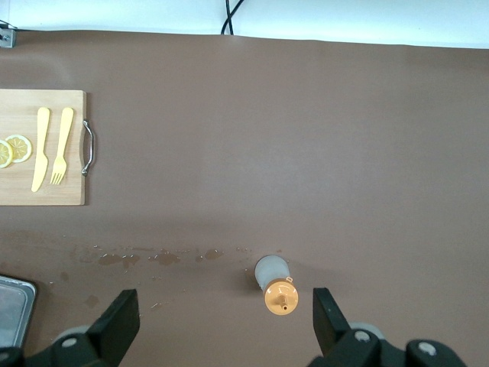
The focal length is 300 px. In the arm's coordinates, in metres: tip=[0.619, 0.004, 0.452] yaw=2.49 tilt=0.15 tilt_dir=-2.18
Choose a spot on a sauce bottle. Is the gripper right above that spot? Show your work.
Sauce bottle: at (275, 284)
Spot straight below the gripper: (241, 220)
Error right in the image ~ 0.055 m
Error up in the image ~ -0.086 m
Image right, in the arm's axes = (cos(yaw), sin(yaw)) = (cos(2.49), sin(2.49)) = (-0.795, 0.606)
Image up, in the arm's axes = (-sin(yaw), cos(yaw)) = (-0.606, -0.795)
Move = error right * image right + error up * image up = 0.055 * (-0.795, 0.606) + (-0.086) * (-0.606, -0.795) = (0.008, 0.102) m
New position = tip + move = (0.619, 0.004) + (0.008, 0.102) = (0.627, 0.106) m
Distance to move = sqrt(0.008**2 + 0.102**2) = 0.102 m
Lined up (within 0.02 m)? 0.102 >= 0.02, so no
